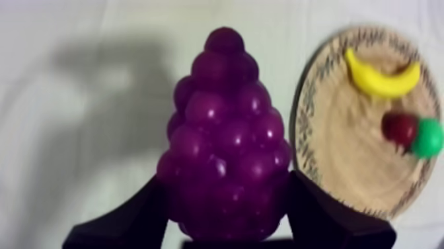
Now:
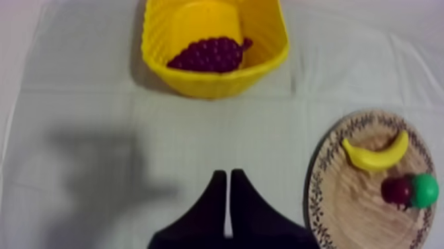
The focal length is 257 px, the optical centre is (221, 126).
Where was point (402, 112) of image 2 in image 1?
[417, 40]
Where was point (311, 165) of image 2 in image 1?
[306, 70]
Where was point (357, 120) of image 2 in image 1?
[366, 32]
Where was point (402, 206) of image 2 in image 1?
[401, 149]
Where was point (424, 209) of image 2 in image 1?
[423, 160]
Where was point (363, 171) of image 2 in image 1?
[364, 94]
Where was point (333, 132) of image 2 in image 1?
[336, 38]
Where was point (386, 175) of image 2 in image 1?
[389, 107]
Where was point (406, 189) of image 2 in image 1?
[410, 129]
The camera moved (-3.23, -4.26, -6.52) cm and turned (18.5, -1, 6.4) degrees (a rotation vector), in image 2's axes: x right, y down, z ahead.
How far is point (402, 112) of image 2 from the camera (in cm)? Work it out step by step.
Same point in image 1: (417, 40)
Lens distortion: too large to triangulate
Depth ≈ 44.3 cm
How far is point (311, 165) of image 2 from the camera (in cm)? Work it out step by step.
Same point in image 1: (306, 70)
Lens distortion: too large to triangulate
Depth ≈ 39.8 cm
